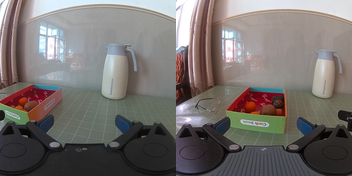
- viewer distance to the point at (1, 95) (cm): 41.9
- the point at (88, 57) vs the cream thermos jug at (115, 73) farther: point at (88, 57)
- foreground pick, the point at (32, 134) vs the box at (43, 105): point at (32, 134)
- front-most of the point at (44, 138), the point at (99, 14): point at (44, 138)
